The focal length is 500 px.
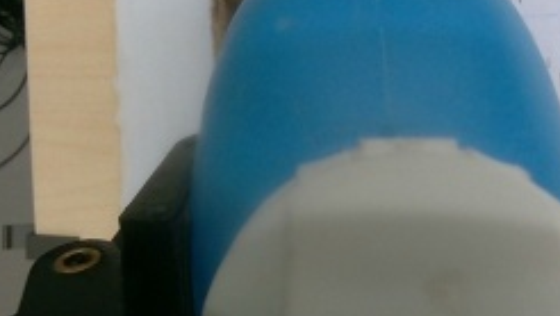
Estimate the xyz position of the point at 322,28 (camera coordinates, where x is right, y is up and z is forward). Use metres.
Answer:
(0.007, 0.023, 0.085)

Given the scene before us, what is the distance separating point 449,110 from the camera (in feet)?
0.247

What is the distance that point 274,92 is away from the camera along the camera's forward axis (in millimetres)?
82

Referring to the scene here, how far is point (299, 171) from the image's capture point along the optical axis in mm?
74

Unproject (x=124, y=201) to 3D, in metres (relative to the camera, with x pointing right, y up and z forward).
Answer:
(-0.114, -0.031, 0.373)

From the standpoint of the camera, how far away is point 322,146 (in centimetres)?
7.5

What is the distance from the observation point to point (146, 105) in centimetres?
36.2

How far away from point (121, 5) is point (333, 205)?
341 mm

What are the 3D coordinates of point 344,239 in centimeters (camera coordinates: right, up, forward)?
(0.8, -1.1, 6.4)

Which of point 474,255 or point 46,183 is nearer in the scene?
point 474,255

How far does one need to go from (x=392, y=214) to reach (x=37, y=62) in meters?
0.397

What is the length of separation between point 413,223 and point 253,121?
0.032m

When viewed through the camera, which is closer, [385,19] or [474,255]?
[474,255]

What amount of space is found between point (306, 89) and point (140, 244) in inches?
1.51

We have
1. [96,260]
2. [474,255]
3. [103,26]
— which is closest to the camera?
[474,255]

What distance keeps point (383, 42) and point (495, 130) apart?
0.91 inches

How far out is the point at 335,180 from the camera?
0.069 meters

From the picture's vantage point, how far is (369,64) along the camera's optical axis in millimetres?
79

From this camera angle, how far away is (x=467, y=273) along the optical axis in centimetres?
6.0

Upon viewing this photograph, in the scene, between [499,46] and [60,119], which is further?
[60,119]

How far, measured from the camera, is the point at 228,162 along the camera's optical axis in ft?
0.274

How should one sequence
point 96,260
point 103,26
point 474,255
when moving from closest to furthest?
1. point 474,255
2. point 96,260
3. point 103,26
